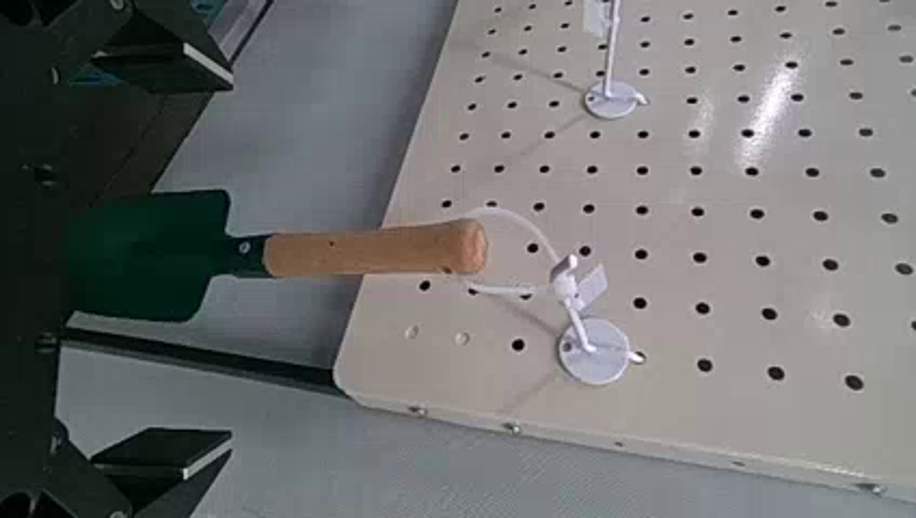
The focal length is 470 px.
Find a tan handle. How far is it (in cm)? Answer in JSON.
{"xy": [443, 247], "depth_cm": 16.1}
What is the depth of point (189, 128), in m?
0.450
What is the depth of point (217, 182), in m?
0.402
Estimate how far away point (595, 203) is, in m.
0.271
